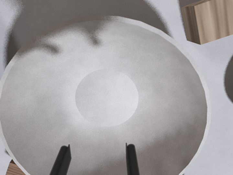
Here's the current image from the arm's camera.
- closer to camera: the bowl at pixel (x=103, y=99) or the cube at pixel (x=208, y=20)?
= cube
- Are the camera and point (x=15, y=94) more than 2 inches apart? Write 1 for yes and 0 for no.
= 1
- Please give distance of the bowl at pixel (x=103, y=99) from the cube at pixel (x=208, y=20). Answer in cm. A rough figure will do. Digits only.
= 12
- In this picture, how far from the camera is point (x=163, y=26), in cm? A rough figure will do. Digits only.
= 18
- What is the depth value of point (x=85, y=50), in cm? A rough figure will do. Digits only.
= 17
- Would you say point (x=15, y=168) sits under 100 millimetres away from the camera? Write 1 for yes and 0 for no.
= 0
